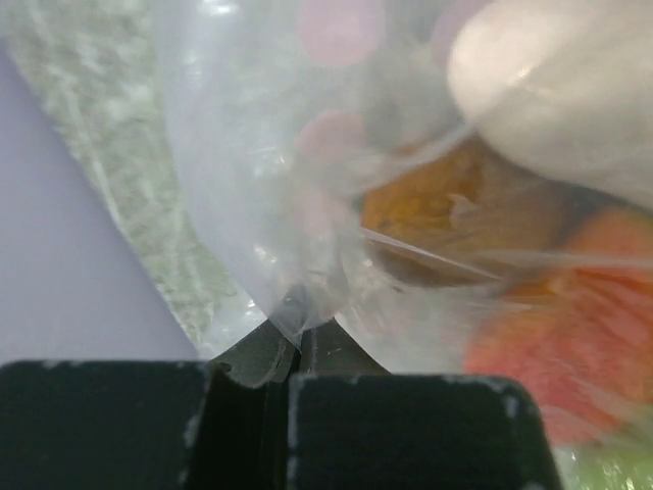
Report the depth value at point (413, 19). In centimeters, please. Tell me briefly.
Along the camera's viewing axis, point (413, 19) is 15.0 cm out.
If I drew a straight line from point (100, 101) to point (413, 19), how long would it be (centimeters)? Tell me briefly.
The direct distance between point (100, 101) and point (413, 19) works out to 21.2 cm.
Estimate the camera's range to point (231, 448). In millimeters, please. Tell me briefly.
The distance from the camera to point (231, 448) is 47 mm.
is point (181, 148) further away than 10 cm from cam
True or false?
true
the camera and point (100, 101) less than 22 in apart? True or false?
true
